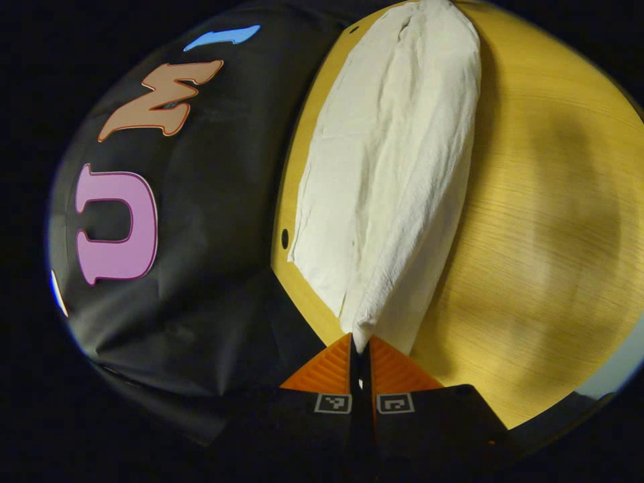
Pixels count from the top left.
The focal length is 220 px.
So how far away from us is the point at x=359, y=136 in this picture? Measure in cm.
28.2 centimetres

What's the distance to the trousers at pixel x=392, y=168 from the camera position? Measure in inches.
8.9 inches

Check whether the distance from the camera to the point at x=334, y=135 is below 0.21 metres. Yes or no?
No

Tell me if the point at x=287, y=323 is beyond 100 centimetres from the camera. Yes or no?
No

